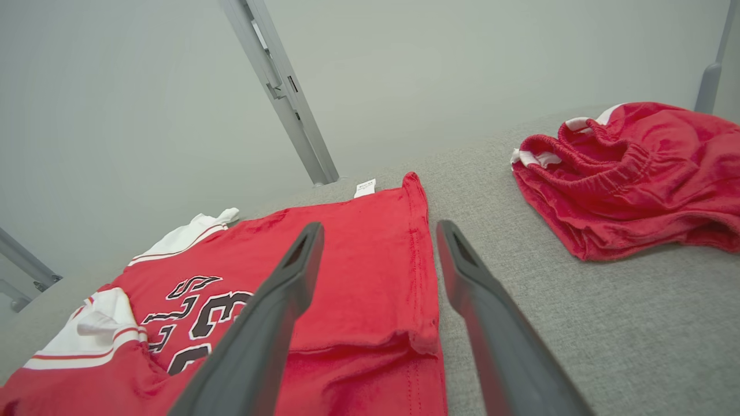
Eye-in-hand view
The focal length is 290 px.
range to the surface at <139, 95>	63.9 cm
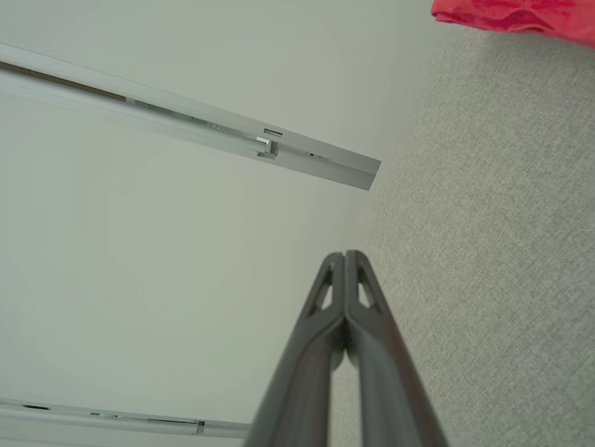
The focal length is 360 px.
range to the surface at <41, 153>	74.8 cm
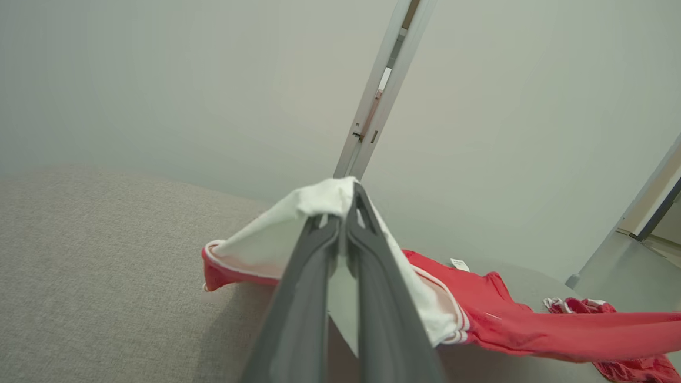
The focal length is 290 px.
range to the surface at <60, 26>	56.4 cm
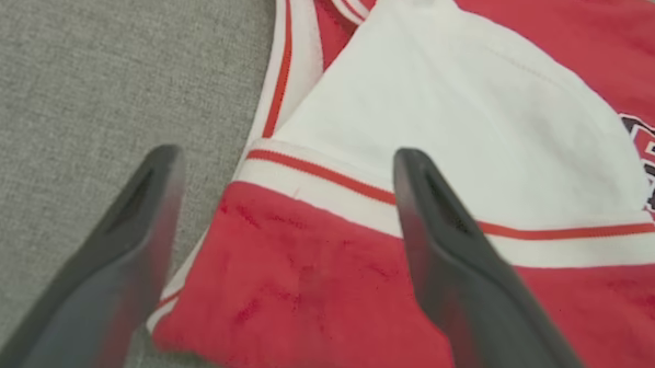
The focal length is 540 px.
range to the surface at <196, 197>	15.9 cm
